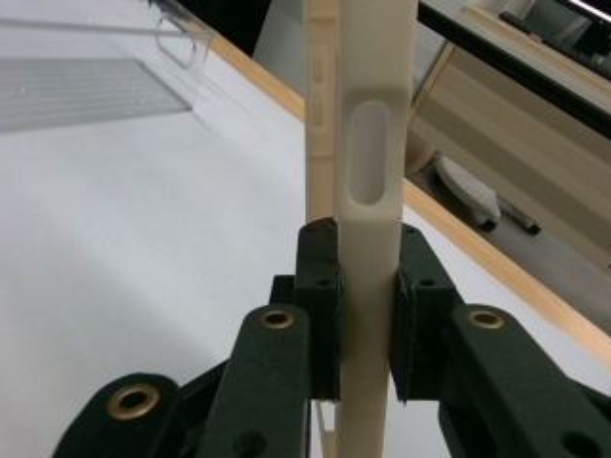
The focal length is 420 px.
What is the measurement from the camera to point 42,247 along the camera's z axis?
228 millimetres

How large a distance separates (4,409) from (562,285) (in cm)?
202.5

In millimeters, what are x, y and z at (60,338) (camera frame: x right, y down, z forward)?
(-113, 51, 196)

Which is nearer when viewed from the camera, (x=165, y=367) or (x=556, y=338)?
(x=165, y=367)

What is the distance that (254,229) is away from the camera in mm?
304

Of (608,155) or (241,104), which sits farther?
(608,155)

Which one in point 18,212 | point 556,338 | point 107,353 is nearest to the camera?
point 107,353

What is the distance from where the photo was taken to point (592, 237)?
1.238 meters

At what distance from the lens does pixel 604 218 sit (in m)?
1.198

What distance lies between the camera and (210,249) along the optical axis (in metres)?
0.273

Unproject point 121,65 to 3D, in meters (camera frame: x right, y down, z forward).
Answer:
(-0.138, -0.123, 0.316)

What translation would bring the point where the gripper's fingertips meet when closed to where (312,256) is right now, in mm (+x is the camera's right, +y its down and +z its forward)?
(-12, -1, -23)

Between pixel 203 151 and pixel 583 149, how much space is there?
1.230 m

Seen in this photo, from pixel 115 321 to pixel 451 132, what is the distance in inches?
54.89

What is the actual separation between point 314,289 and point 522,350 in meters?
0.035

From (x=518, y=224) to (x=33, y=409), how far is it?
2234 millimetres

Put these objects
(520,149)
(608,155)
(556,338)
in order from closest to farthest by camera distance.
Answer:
(556,338), (608,155), (520,149)

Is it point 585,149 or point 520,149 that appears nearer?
point 585,149

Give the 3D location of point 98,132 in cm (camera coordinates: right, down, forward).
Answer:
(-15.6, -7.3, 31.9)

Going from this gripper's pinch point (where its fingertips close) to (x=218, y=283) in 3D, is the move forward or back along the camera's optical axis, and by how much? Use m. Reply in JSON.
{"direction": "forward", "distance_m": 0.143}

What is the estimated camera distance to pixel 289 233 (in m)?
0.314

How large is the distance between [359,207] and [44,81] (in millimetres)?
291

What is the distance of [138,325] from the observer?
21.5 centimetres

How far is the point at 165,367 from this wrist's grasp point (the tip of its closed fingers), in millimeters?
137

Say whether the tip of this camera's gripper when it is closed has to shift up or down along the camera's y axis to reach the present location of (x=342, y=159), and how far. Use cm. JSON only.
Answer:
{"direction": "up", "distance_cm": 1.9}

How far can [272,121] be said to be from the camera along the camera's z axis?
443 mm

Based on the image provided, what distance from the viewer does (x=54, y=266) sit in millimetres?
222
